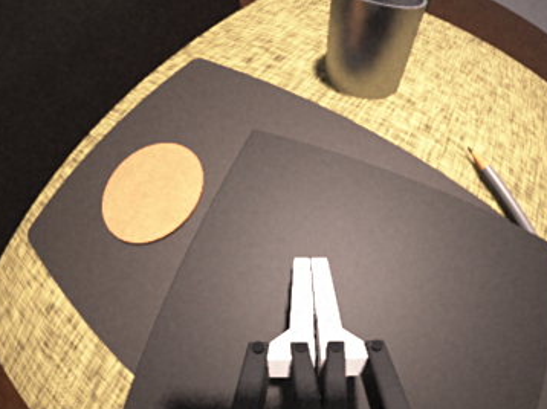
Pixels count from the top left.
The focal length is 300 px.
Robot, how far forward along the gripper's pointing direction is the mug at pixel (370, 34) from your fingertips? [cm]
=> Around 13.7 centimeters
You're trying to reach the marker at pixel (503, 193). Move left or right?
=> Right
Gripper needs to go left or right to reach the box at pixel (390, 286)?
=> Right
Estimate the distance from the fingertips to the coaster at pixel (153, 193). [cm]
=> Around 14.8 centimeters
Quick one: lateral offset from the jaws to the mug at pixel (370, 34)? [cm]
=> Right 5.4 centimeters
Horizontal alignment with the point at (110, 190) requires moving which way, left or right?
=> Left
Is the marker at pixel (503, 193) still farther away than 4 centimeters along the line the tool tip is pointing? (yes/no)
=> Yes
